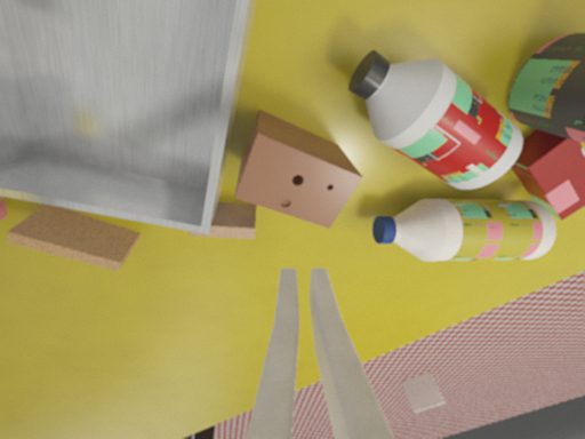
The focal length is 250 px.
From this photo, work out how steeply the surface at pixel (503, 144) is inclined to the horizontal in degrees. 23°
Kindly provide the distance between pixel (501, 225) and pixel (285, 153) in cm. 23 cm
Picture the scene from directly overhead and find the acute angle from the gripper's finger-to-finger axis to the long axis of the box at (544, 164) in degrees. 38°
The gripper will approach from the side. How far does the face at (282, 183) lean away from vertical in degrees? 90°
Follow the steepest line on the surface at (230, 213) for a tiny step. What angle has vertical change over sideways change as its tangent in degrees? 90°
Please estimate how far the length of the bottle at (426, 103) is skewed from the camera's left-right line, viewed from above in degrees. 29°
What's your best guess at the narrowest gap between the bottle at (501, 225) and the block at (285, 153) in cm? 7 cm
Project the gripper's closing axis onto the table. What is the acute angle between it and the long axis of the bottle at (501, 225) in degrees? 2°
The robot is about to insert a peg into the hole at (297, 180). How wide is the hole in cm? 1 cm
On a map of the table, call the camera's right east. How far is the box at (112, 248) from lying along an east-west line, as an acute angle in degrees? 30°
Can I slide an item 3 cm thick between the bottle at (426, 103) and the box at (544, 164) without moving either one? yep
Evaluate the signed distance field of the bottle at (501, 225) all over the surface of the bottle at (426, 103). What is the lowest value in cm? 2 cm
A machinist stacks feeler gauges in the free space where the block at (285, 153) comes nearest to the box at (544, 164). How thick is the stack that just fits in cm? 18 cm
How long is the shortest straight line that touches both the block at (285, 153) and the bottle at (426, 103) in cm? 3 cm
